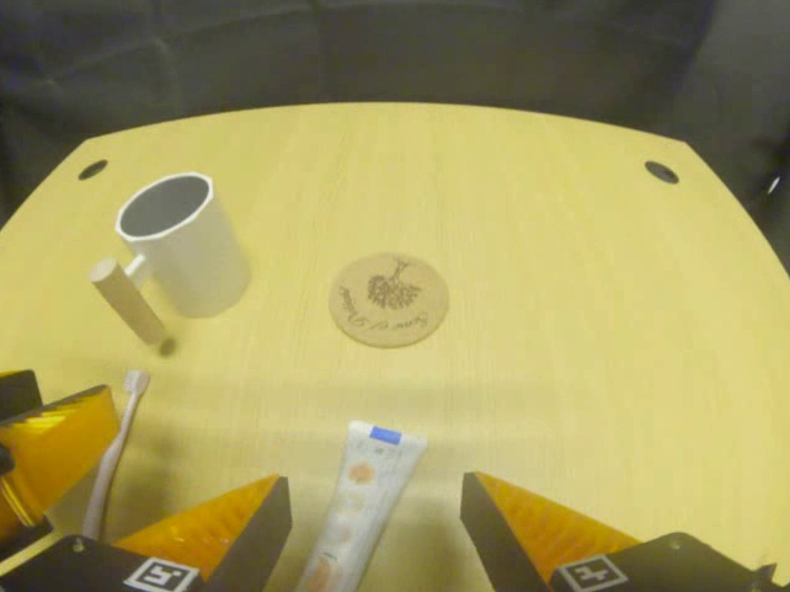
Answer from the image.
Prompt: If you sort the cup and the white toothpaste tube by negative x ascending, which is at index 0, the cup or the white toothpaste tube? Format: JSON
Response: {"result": "the white toothpaste tube"}

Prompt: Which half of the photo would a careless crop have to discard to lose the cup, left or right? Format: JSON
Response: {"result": "left"}

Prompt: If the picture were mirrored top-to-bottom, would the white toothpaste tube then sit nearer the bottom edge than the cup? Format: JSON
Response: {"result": "no"}

